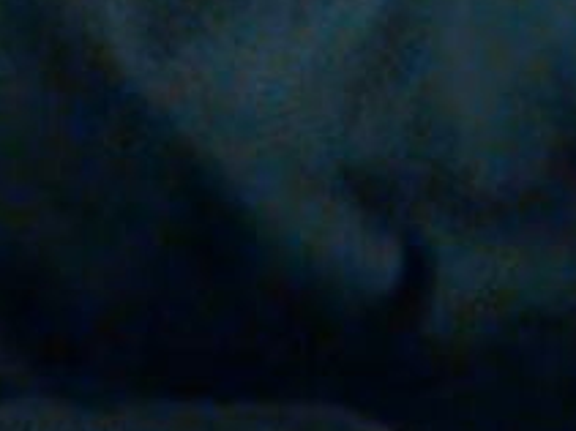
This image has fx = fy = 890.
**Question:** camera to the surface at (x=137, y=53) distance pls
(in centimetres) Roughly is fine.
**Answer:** 18 cm

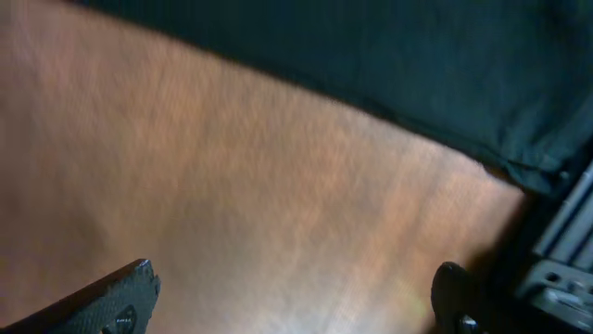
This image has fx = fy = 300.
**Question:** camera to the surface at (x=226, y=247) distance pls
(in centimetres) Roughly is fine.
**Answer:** 19 cm

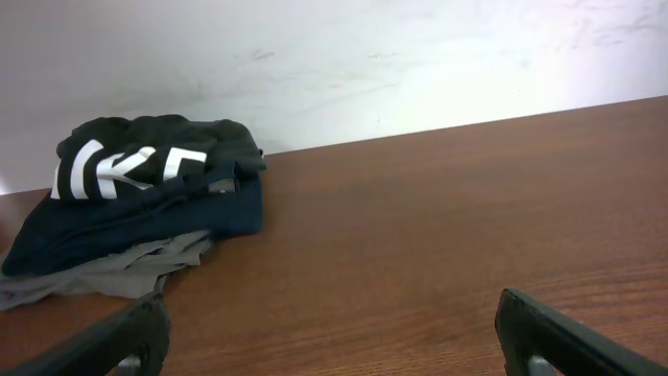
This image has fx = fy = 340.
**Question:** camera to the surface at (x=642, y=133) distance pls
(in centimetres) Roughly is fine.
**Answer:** 53 cm

